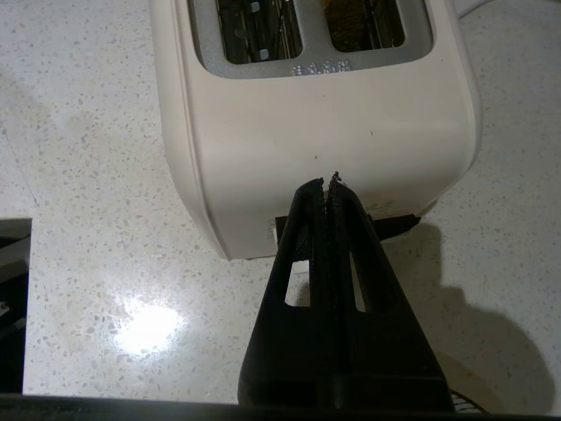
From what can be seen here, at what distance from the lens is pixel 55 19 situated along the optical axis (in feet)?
1.036

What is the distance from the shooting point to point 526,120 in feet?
1.065

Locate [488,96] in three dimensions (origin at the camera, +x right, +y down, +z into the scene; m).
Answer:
(0.179, -0.098, 0.326)

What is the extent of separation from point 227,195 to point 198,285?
0.161 m

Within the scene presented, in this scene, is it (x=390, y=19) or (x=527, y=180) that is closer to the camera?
(x=390, y=19)

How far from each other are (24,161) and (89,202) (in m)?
0.060

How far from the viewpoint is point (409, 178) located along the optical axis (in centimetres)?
14.4

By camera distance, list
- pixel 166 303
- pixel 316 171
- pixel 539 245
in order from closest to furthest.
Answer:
1. pixel 316 171
2. pixel 166 303
3. pixel 539 245

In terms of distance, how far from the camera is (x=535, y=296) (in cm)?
29.6

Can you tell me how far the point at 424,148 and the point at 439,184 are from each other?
2.3cm

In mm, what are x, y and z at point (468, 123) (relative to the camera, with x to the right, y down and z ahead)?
(70, -32, 141)

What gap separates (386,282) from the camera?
8.7cm

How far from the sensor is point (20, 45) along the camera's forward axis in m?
0.310

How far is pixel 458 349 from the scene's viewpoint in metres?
0.284

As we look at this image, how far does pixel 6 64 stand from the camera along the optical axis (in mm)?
306

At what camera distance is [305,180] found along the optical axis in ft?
0.452

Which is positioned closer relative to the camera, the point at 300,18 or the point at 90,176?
the point at 300,18

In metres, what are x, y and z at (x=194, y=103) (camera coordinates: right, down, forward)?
(-0.030, -0.038, 0.136)

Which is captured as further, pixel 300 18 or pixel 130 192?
pixel 130 192

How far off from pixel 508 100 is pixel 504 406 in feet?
0.815

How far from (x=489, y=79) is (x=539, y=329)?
211 millimetres

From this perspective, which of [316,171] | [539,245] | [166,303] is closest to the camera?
[316,171]

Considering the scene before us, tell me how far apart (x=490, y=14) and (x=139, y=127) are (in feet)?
1.064
